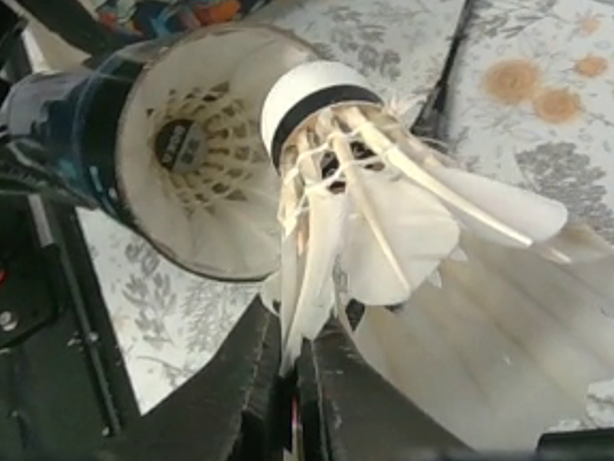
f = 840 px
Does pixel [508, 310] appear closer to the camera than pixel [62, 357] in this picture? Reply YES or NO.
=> YES
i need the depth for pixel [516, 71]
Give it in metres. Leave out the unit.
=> 0.595
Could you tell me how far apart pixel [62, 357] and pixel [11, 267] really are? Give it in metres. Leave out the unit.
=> 0.103
